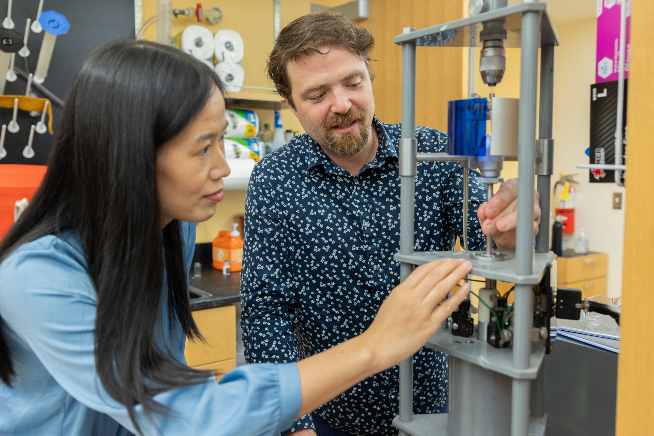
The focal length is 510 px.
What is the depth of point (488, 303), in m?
0.721
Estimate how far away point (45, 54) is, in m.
1.984
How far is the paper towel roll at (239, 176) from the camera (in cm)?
218.8
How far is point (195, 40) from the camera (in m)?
2.211
